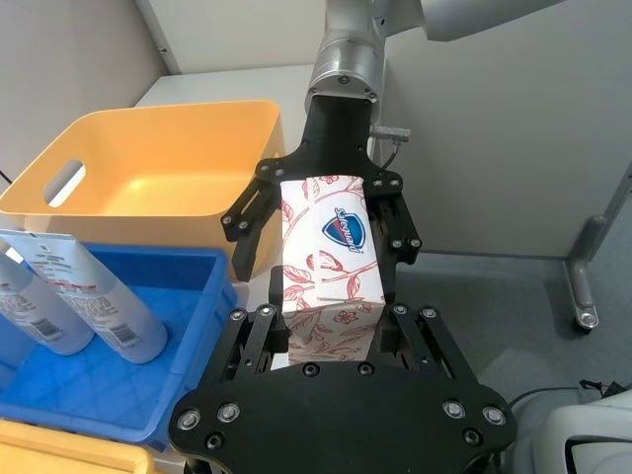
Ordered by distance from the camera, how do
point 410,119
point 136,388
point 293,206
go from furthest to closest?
1. point 410,119
2. point 136,388
3. point 293,206

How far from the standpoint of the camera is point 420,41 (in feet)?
2.390

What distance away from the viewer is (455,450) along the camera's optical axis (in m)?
0.095

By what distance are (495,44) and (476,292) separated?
750 mm

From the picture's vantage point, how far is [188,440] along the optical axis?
0.097 metres

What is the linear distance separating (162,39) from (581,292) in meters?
1.240

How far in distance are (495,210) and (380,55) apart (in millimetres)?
831

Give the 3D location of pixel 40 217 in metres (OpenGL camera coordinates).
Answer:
(-0.283, 0.020, -0.397)

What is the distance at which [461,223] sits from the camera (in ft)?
3.500

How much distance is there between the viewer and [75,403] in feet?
1.240

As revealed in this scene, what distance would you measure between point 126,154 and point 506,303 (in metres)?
1.110

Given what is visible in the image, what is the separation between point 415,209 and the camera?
1053 mm

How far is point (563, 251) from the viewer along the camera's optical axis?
1.095m

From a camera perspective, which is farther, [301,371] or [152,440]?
[152,440]

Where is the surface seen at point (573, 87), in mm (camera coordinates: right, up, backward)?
(504, 294, -752)

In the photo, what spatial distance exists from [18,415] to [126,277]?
177 mm

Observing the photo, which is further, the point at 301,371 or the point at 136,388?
the point at 136,388

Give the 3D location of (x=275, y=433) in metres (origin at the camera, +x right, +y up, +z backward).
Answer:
(-0.010, -0.050, -0.099)

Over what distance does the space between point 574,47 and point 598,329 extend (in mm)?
795

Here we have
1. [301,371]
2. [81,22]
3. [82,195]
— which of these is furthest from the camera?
[81,22]

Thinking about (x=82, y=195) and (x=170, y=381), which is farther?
(x=82, y=195)

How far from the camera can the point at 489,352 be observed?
1.079m

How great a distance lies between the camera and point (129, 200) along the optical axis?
1.708 feet
